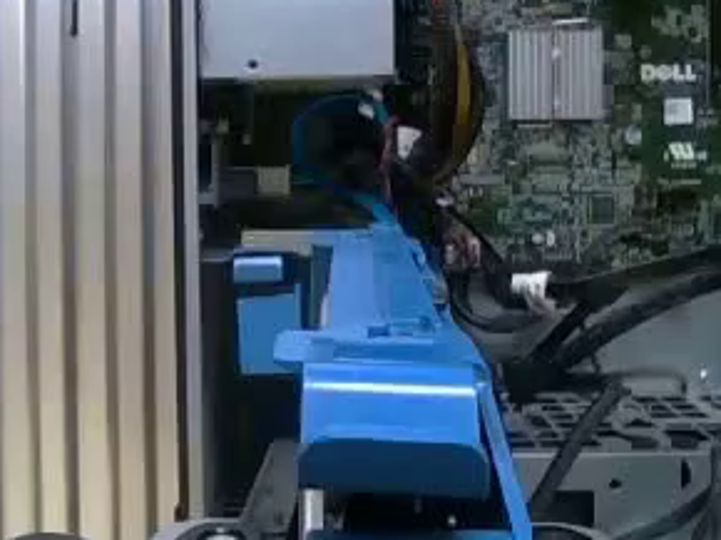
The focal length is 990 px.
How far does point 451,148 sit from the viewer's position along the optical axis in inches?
15.61

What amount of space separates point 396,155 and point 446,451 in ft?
0.926

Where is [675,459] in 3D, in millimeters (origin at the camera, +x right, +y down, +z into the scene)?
(123, 74, 404)

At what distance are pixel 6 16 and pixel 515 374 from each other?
0.298 m

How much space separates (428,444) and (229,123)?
255mm

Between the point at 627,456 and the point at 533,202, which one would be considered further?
the point at 533,202

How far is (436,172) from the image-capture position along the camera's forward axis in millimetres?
405

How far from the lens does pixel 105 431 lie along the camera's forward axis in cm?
49.0

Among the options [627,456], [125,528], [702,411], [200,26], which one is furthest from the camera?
[125,528]

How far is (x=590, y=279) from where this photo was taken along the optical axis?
45.9cm

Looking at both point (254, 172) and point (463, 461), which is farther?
point (254, 172)

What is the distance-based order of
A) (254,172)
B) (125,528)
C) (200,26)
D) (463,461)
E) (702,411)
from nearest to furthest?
1. (463,461)
2. (200,26)
3. (254,172)
4. (702,411)
5. (125,528)

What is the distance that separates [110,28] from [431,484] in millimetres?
404

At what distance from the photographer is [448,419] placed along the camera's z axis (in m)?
0.112

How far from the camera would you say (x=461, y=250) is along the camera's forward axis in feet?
1.523

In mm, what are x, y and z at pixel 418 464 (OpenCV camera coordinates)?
(6, 21, 110)

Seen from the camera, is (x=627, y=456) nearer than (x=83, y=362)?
Yes

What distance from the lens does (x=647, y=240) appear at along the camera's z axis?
0.473 metres

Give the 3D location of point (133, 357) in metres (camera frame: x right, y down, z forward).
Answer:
(-0.113, 0.043, 0.486)

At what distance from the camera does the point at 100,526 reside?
49.5 cm

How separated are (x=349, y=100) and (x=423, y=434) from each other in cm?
28.4

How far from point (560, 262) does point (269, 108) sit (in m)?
0.163

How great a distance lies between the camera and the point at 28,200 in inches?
18.60
